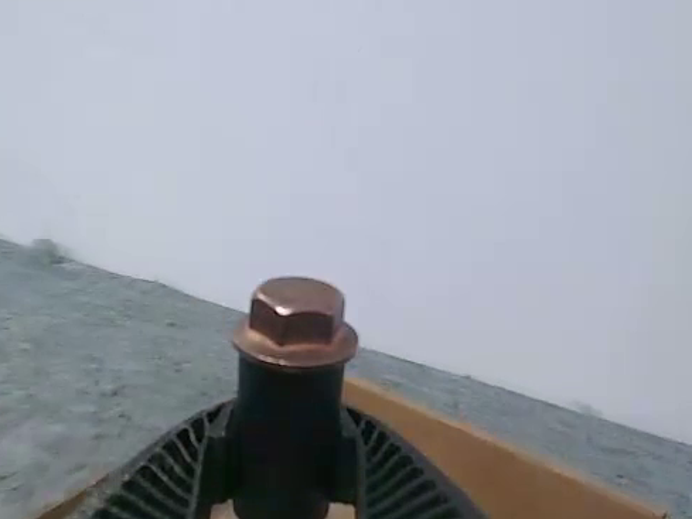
### Is distance camera to point (44, 222) smaller than 0.7 metres? Reply YES or NO.
YES

### Camera distance of point (296, 105)?
0.406 metres

### What's the distance to point (507, 191) from the camera position?
0.375 metres

### Point (183, 293) nearer to the lens than point (469, 238)? Reply YES or NO.
NO

### Can you measure point (545, 366) to point (44, 222)?
0.384 metres

### Find the real distance, not the image one, between point (484, 224) and point (296, 105).
0.139 metres

